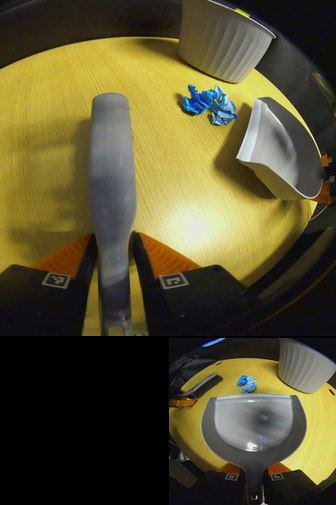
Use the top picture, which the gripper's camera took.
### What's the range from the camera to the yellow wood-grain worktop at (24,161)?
0.120 m

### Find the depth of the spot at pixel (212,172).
0.191 m

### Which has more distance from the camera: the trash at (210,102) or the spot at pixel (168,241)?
The trash at (210,102)

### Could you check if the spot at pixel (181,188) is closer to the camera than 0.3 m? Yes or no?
Yes

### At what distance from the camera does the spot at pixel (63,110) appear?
0.154 m

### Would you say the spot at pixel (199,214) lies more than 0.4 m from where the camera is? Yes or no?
No

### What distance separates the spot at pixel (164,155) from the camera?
0.177 m

